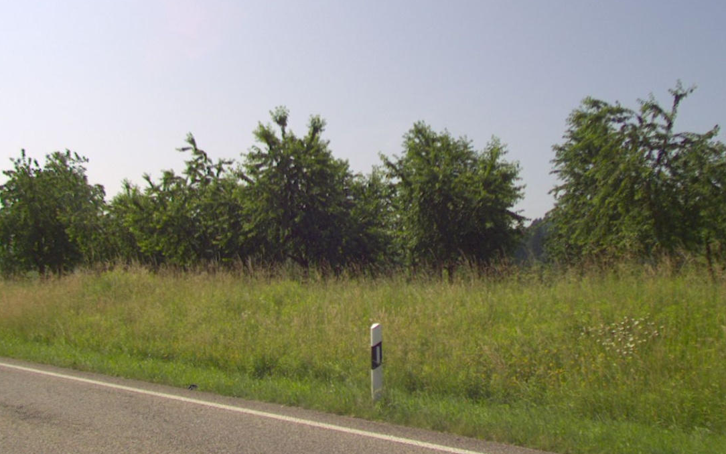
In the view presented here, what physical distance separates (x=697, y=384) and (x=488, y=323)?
3.20m

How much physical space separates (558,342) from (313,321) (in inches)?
168

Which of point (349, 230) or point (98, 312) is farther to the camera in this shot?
point (349, 230)

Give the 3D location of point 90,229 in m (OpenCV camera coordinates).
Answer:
(-13.60, 0.11, 32.48)

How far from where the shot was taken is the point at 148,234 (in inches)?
1278

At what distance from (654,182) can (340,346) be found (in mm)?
15050

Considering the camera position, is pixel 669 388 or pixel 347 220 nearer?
pixel 669 388

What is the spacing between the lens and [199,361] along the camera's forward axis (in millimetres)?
11236

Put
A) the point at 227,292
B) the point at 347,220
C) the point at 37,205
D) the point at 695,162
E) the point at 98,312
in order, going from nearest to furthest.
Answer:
1. the point at 227,292
2. the point at 98,312
3. the point at 695,162
4. the point at 347,220
5. the point at 37,205

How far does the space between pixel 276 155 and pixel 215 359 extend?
598 inches

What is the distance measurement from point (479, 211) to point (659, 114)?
5853 mm

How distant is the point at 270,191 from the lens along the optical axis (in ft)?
81.7

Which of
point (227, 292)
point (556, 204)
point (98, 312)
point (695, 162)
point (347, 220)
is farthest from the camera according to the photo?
point (556, 204)

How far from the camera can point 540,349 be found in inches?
355

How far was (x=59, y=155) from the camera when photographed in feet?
170

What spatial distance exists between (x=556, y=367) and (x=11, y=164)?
124 ft

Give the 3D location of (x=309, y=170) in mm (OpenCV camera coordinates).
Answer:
(-2006, -2051, 24951)

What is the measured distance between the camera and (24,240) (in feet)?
119

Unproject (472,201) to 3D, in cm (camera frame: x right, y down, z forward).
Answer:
(364, -82, 2276)

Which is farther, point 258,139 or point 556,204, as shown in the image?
point 556,204

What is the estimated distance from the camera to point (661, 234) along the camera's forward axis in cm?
2042

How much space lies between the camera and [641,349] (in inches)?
333

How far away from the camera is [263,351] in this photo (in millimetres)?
10723
